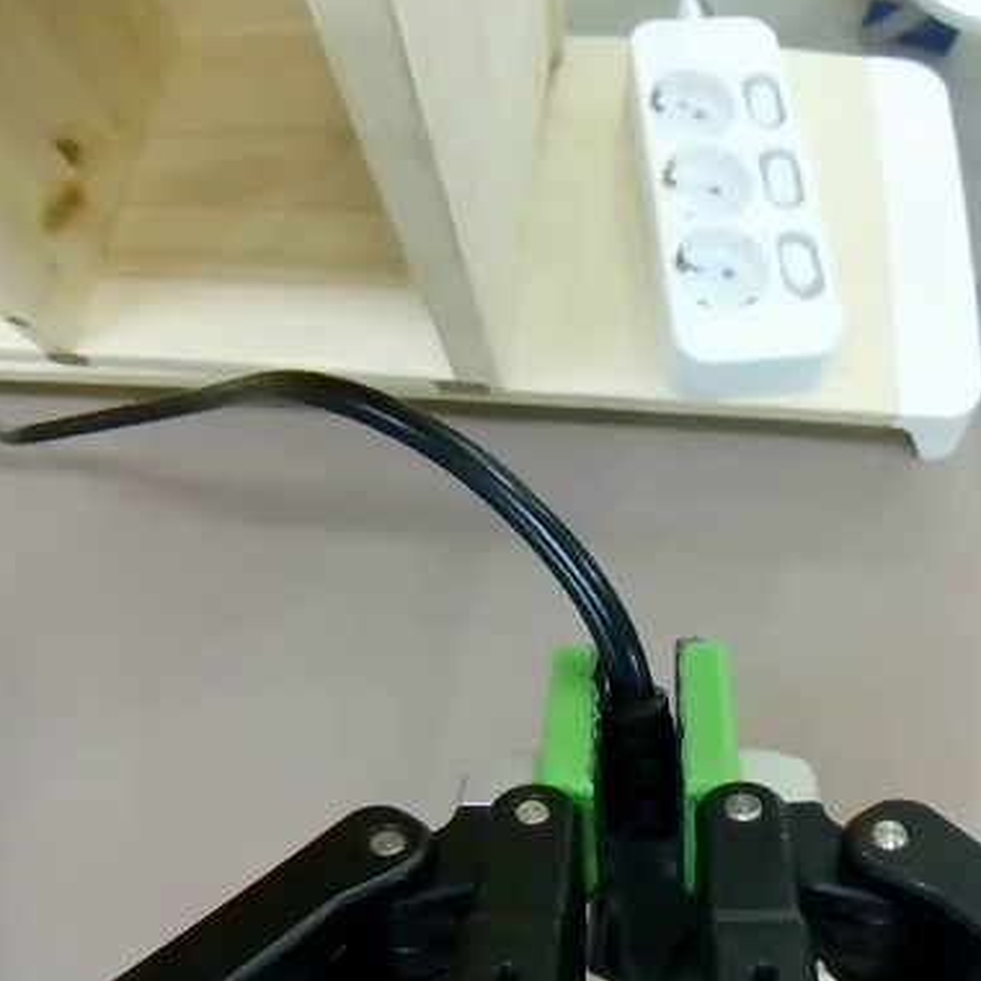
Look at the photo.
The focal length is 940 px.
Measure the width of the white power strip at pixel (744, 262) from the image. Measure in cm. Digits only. 7.1
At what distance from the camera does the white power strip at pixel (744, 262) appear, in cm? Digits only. 36.8
